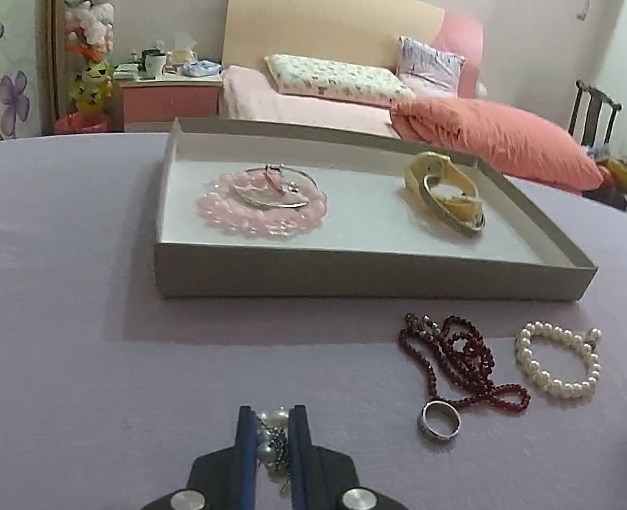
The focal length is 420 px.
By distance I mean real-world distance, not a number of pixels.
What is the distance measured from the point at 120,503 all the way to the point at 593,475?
0.235m

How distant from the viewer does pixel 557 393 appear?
0.213 m

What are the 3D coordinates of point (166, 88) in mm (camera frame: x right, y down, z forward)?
(-637, -773, 1725)

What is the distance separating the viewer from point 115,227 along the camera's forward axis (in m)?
0.261

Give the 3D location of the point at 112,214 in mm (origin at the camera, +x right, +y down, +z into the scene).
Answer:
(-140, -32, 275)

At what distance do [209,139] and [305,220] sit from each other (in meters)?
0.139

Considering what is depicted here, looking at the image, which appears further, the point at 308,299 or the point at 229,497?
the point at 308,299

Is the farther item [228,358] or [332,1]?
[332,1]

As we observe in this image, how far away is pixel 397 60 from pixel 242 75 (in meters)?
0.885

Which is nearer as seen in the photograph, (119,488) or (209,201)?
(119,488)

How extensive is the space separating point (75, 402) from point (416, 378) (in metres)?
0.166

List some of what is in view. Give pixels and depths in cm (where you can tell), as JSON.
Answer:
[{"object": "garnet strand", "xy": [459, 363]}, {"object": "pink bead bracelet", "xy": [261, 205]}, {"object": "grey tray", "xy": [370, 280], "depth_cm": 23.9}, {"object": "bangle", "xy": [446, 194]}]

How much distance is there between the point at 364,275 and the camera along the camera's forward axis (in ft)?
0.771

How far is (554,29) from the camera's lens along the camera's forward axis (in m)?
2.278

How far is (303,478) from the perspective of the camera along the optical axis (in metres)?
0.079

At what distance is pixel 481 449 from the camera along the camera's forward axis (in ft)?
0.578

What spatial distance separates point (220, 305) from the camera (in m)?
0.221

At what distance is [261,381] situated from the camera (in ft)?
0.608
